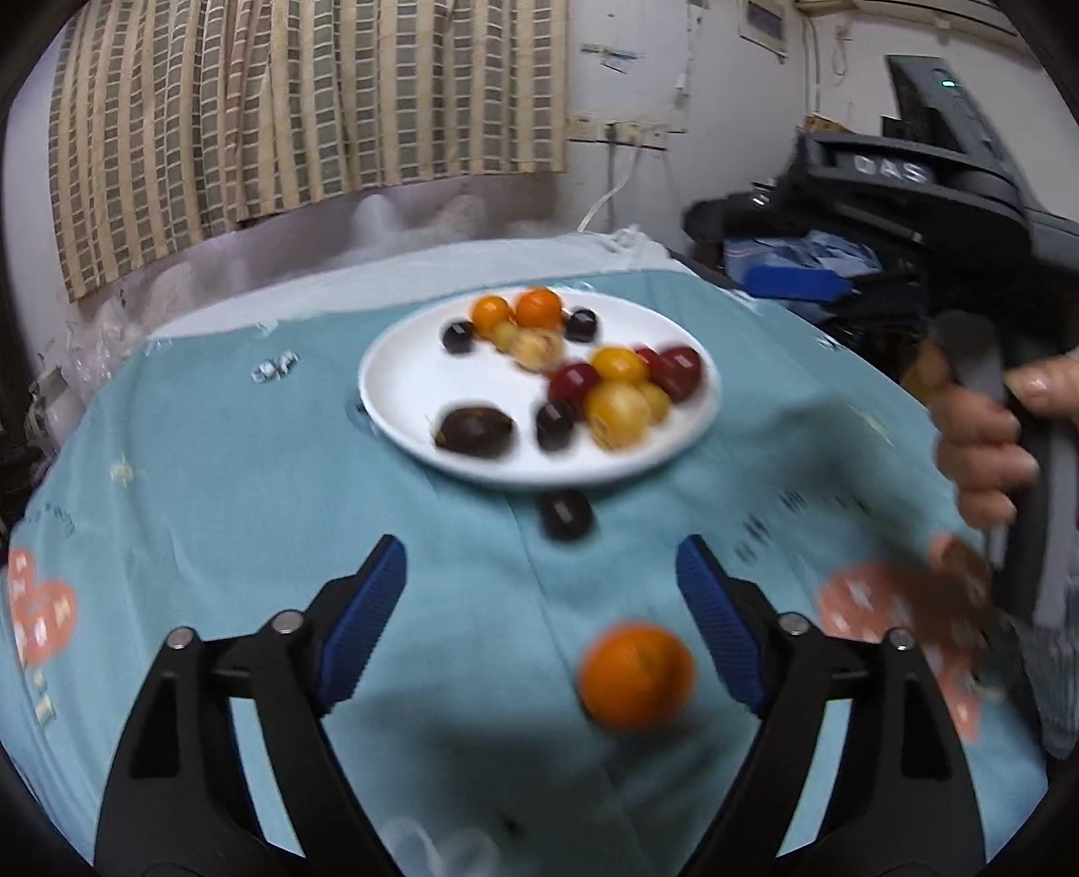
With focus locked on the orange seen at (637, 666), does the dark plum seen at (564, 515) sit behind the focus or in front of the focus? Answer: Behind the focus.
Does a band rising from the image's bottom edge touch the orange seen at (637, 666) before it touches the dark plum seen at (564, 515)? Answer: Yes.
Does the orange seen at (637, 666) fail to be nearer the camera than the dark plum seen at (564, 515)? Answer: No.
